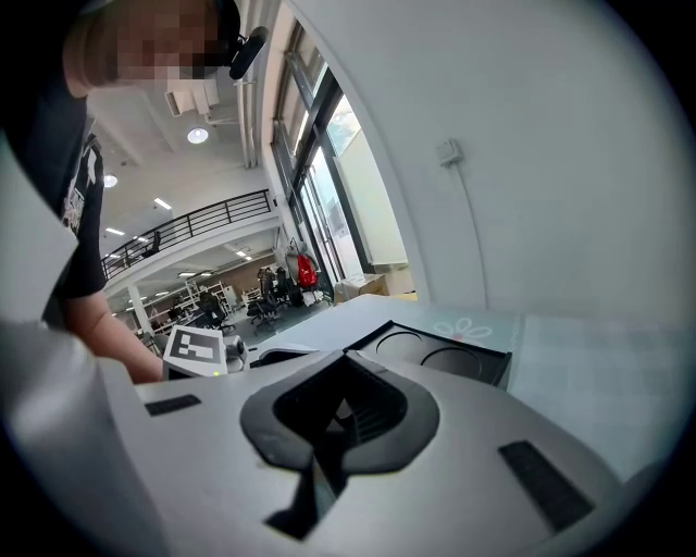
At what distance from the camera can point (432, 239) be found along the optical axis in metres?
0.71

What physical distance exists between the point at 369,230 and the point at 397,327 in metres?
1.48

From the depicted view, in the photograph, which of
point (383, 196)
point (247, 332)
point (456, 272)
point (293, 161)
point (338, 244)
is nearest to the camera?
point (456, 272)

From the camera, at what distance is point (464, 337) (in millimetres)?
313

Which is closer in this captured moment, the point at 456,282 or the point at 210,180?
the point at 456,282

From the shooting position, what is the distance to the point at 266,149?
3714 mm

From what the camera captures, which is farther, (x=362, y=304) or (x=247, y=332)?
(x=247, y=332)

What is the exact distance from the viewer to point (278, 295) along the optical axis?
4208 mm

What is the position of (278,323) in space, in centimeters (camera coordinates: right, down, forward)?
(-141.0, 102.6, 314.2)

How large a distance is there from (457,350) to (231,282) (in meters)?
6.61

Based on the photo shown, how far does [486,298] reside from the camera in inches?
22.03

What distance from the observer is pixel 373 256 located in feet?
5.92

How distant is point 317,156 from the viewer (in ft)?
6.59

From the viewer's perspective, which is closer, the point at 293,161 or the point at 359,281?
the point at 359,281

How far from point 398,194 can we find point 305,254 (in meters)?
2.69

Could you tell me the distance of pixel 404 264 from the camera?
1.54m

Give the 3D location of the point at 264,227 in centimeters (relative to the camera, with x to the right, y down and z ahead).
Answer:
(-249.3, -137.6, 453.5)

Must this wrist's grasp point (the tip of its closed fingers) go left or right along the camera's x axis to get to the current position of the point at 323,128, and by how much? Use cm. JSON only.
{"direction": "left", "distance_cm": 28.3}

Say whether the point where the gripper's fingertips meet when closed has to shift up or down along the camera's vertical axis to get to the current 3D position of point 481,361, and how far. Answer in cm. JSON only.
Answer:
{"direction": "down", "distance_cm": 6.4}

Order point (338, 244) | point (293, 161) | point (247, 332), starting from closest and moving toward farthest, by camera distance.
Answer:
point (338, 244) → point (293, 161) → point (247, 332)

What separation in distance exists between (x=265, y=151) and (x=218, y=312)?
454.8 centimetres

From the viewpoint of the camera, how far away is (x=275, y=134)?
3.30m

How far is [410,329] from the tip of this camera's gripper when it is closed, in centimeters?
25.4

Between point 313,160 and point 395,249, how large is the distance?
1.86m

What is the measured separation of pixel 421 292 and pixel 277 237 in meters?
5.39

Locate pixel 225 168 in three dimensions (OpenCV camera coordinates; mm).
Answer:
(-3901, -3377, 3982)

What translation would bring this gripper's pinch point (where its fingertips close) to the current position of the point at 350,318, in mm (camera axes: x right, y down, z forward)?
(19, 127, 541)
